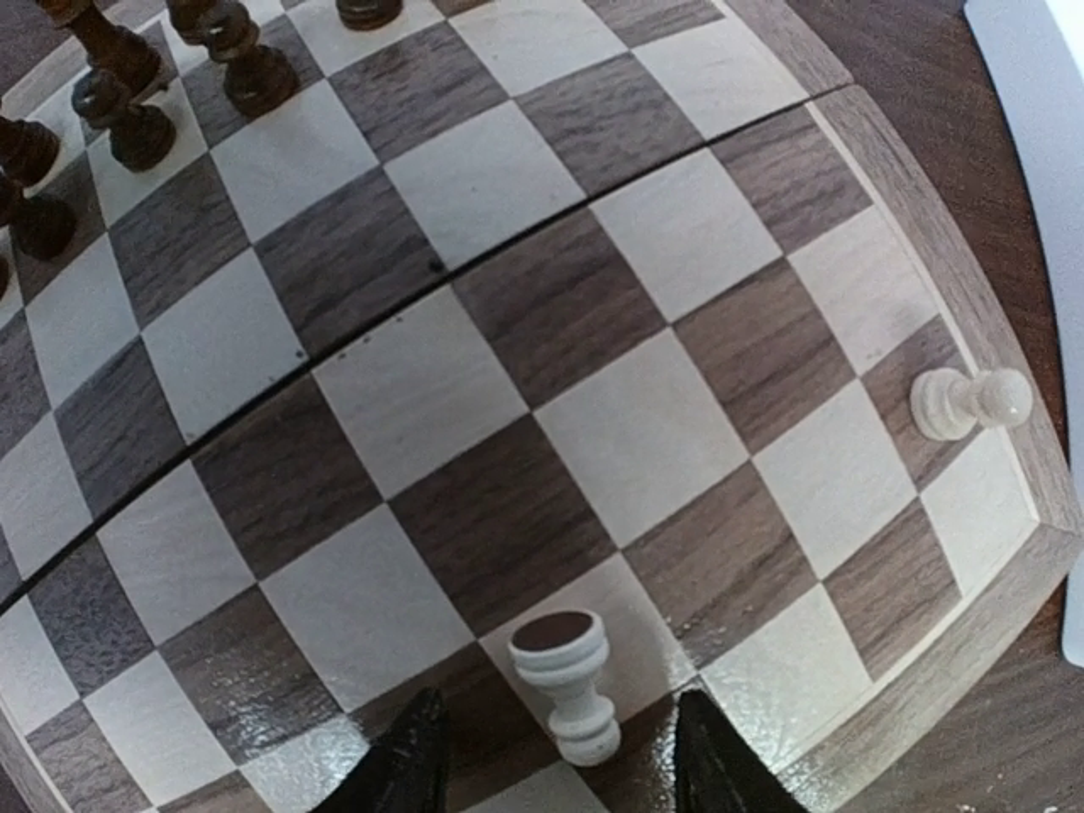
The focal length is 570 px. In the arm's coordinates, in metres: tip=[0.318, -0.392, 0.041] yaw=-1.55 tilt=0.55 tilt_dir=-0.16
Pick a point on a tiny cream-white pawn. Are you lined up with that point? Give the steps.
Tiny cream-white pawn: at (559, 651)
Going straight down, the gripper lands at: (564, 719)
Gap right in the image ~ -0.002 m
Gap up in the image ~ 0.014 m
Image right, in the arm's axes = (cos(yaw), sin(yaw)) = (cos(-1.55), sin(-1.55)) = (0.021, -1.000)
Image up, in the arm's axes = (-sin(yaw), cos(yaw)) = (1.000, 0.021)
Move = gap right * image right + gap up * image up = -0.002 * (0.021, -1.000) + 0.014 * (1.000, 0.021) = (0.014, 0.002) m
Goal = tip + move = (0.318, -0.392) + (0.014, 0.002) = (0.332, -0.390) m
Length of the move = sqrt(0.014**2 + 0.002**2) = 0.014 m
Lined up (within 0.02 m)? 0.014 < 0.02, so yes
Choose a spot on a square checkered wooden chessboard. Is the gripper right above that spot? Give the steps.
Square checkered wooden chessboard: at (627, 422)
Going straight down, the gripper lands at: (564, 719)
Gap right in the image ~ 0.011 m
Gap up in the image ~ 0.054 m
Image right, in the arm's axes = (cos(yaw), sin(yaw)) = (cos(-1.55), sin(-1.55)) = (0.021, -1.000)
Image up, in the arm's axes = (-sin(yaw), cos(yaw)) = (1.000, 0.021)
Move = gap right * image right + gap up * image up = 0.011 * (0.021, -1.000) + 0.054 * (1.000, 0.021) = (0.054, -0.010) m
Goal = tip + move = (0.318, -0.392) + (0.054, -0.010) = (0.372, -0.402) m
Length of the move = sqrt(0.054**2 + (-0.010)**2) = 0.055 m
Lined up (within 0.02 m)? 0.055 >= 0.02, so no
